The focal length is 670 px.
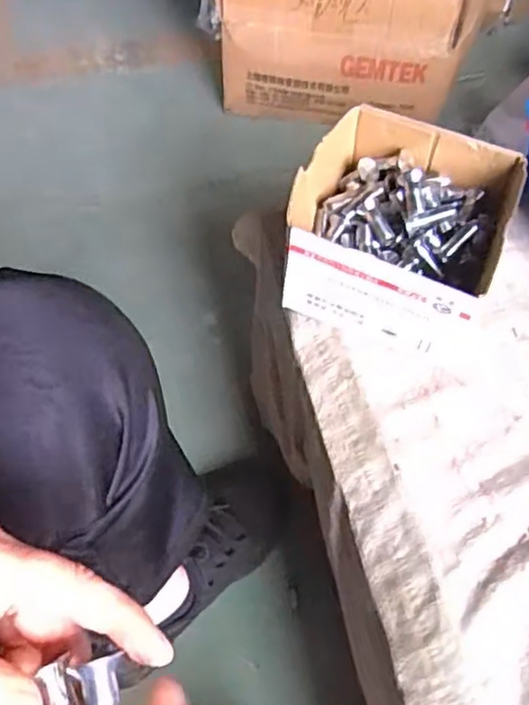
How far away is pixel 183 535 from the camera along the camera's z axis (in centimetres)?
51.9

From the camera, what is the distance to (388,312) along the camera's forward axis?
44.4 centimetres

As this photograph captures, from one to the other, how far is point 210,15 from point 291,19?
0.295 metres

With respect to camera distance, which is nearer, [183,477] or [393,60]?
[183,477]

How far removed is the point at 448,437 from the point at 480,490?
0.040m

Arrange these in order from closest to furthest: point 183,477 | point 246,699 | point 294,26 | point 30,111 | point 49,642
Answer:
point 49,642
point 183,477
point 246,699
point 294,26
point 30,111

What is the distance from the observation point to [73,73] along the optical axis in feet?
3.905

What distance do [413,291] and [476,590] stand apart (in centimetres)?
17.8

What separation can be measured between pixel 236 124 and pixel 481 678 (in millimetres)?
896

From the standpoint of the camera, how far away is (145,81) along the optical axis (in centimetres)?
115.3

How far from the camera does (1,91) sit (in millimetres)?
1124

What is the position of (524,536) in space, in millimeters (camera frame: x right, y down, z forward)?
(158, 111, 405)

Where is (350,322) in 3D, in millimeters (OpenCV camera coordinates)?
(61, -21, 467)

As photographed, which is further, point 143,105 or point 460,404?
point 143,105

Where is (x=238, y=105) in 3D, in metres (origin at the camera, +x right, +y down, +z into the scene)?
(-0.041, -0.399, 1.061)

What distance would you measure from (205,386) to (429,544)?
1.498ft

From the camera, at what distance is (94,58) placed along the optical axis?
1211 millimetres

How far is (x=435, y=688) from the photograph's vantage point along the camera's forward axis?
361mm

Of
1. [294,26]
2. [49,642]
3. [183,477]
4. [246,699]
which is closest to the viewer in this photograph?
[49,642]

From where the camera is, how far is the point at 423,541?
0.398 metres

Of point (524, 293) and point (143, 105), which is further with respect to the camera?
point (143, 105)

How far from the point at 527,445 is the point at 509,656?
13.3 centimetres

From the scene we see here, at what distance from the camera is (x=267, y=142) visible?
100.1 cm
